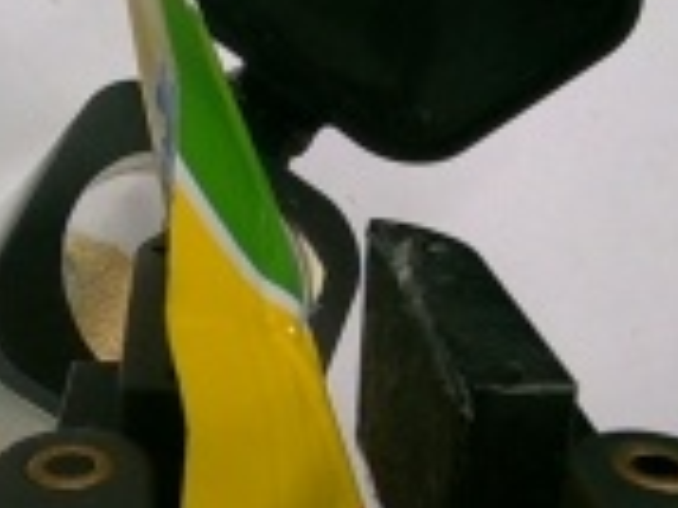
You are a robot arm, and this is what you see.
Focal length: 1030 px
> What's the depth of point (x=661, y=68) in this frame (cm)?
46.5 centimeters.
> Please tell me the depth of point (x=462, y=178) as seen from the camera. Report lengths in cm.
38.3 centimeters.
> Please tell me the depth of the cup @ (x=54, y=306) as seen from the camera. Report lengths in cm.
19.5 centimeters.
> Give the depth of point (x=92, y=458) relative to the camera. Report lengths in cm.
7.4 centimeters.
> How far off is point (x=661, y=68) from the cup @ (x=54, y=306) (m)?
0.342 meters.
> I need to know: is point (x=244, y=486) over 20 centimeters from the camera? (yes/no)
No.
